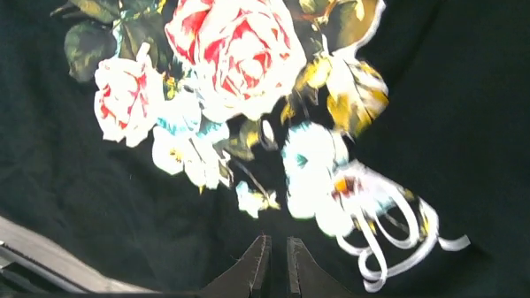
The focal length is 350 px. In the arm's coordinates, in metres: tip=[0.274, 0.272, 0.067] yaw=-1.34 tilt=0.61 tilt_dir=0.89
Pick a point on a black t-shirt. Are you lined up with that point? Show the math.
Black t-shirt: at (469, 131)
Where the gripper would land, going straight down: (311, 204)
Offset right in the image ≈ 0.068 m
Offset up in the image ≈ 0.046 m
Image right, in the arm's axes = (cos(yaw), sin(yaw)) = (cos(-1.34), sin(-1.34)) = (0.229, -0.973)
Image up, in the arm's axes = (-sin(yaw), cos(yaw)) = (0.973, 0.229)
Move = offset right · image right + offset up · image up = 0.068 · (0.229, -0.973) + 0.046 · (0.973, 0.229) = (0.060, -0.056) m
New position = tip + move = (0.274, 0.272) + (0.060, -0.056) = (0.334, 0.216) m
Length of the move = √(0.060² + (-0.056)²) = 0.082 m
Lined up (within 0.02 m)? 0.082 ≥ 0.02, so no
